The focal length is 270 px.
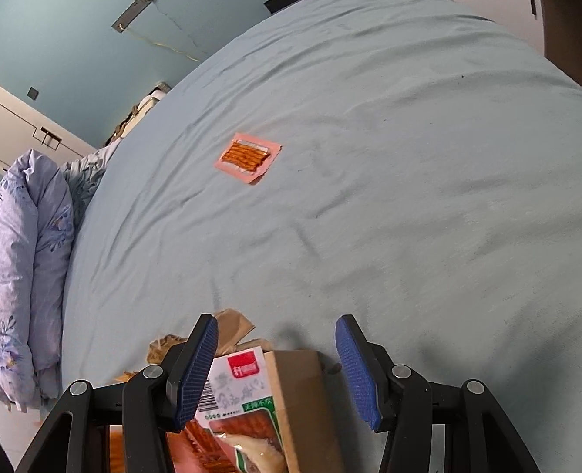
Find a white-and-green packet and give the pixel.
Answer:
(242, 409)

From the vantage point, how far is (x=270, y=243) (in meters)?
0.303

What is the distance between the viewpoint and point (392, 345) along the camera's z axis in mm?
197

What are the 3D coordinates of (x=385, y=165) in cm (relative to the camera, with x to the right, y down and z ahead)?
(10.0, -7.5, 26.9)

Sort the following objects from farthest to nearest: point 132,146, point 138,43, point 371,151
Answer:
point 138,43, point 132,146, point 371,151

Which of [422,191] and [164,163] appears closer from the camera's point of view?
[422,191]

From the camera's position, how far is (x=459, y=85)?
255 mm

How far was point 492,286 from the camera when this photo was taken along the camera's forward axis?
0.562 ft

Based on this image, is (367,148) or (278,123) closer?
(367,148)

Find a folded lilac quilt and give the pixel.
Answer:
[22, 270]

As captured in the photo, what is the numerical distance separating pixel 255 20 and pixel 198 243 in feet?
5.172

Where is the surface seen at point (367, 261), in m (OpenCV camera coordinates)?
(0.069, 0.022, 0.239)

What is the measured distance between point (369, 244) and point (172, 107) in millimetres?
745

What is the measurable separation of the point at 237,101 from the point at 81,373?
2.285 ft

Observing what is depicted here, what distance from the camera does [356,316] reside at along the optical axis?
223 millimetres

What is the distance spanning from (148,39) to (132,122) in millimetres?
565

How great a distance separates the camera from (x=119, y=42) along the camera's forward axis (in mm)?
1111

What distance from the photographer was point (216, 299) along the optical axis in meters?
0.309

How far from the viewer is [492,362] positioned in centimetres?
14.8
